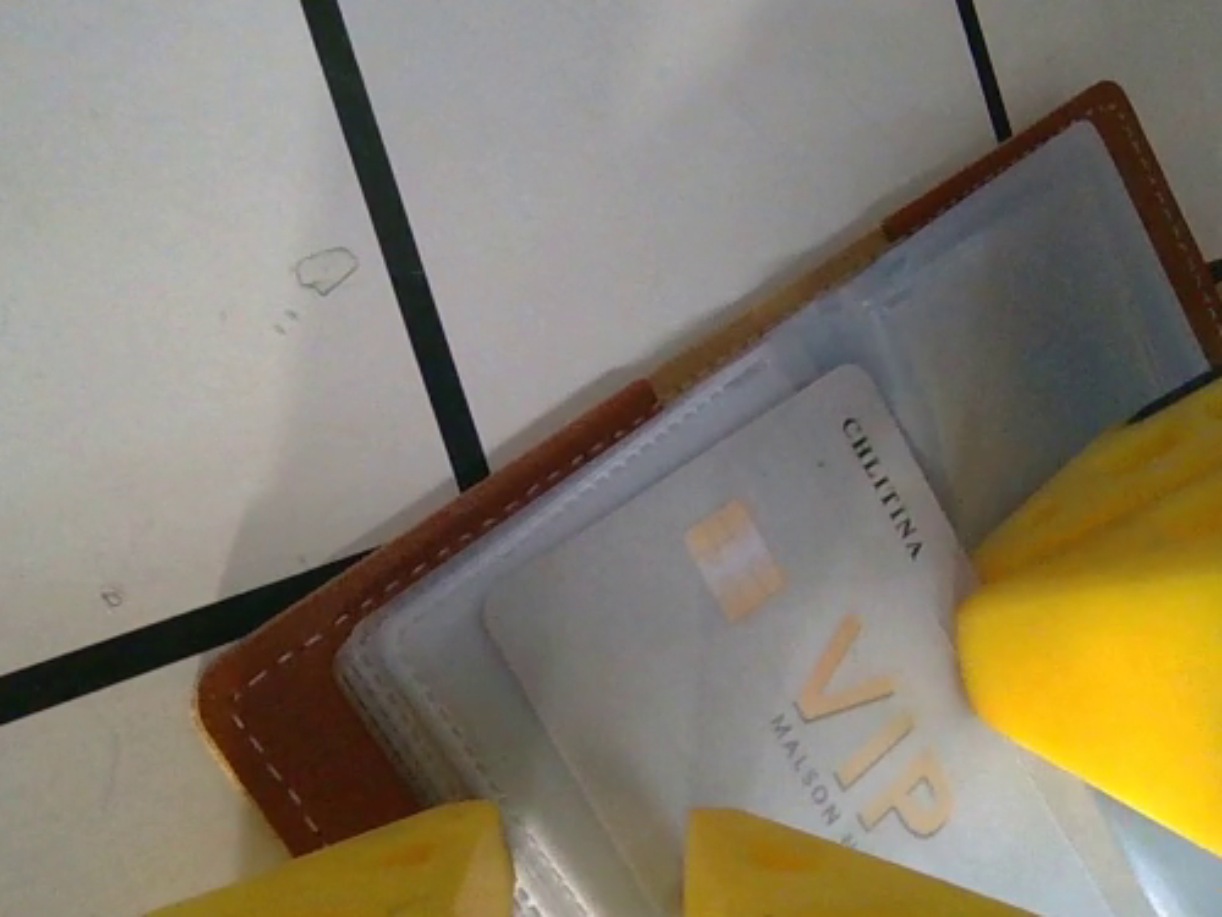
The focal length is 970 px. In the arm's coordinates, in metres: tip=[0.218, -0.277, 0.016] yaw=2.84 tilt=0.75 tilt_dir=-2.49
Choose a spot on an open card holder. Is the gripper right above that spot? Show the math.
Open card holder: pixel (321, 717)
Going straight down, the gripper lands at: (586, 854)
Gap right in the image ~ -0.024 m
Gap up in the image ~ 0.013 m
Image right, in the arm's axes = (cos(yaw), sin(yaw)) = (cos(2.84), sin(2.84)) = (-0.955, 0.297)
Image up, in the arm's axes = (-sin(yaw), cos(yaw)) = (-0.297, -0.955)
Move = gap right * image right + gap up * image up = -0.024 * (-0.955, 0.297) + 0.013 * (-0.297, -0.955) = (0.019, -0.020) m
Target = tip + move = (0.218, -0.277) + (0.019, -0.020) = (0.237, -0.297) m
Distance to move = sqrt(0.019**2 + (-0.020)**2) = 0.028 m
Lined up (within 0.02 m)? 0.028 >= 0.02, so no
